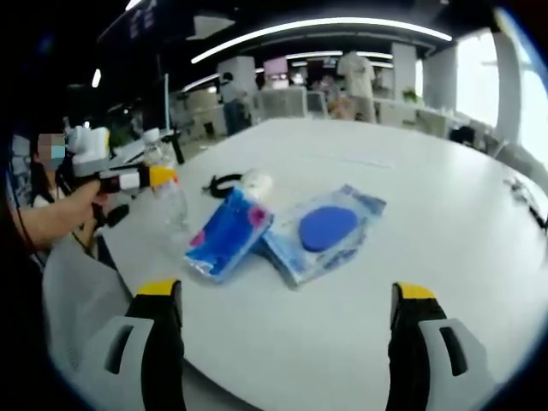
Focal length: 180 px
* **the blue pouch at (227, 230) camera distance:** 10 in
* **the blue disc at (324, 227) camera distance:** 11 in
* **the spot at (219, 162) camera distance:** 24 in
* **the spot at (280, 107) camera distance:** 60 in
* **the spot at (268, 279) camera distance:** 9 in
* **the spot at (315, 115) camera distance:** 76 in
